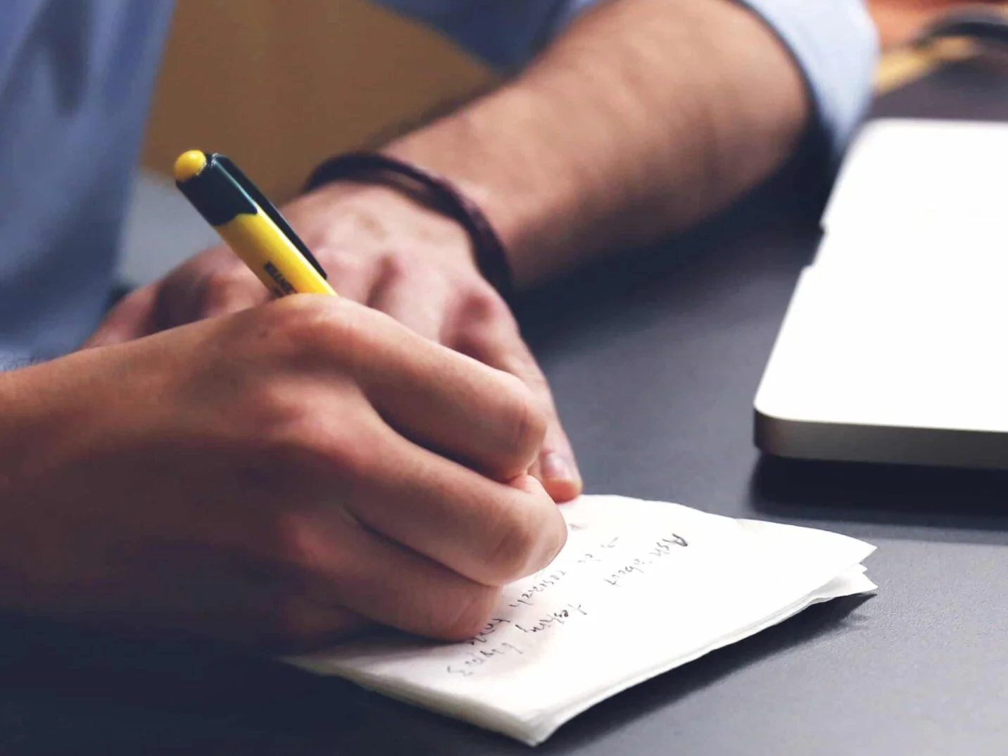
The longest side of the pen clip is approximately 0.042 m.
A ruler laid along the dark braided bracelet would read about 0.069 m.
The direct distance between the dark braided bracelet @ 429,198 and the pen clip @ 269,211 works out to 0.218 m.
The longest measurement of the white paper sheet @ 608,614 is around 0.143 m.
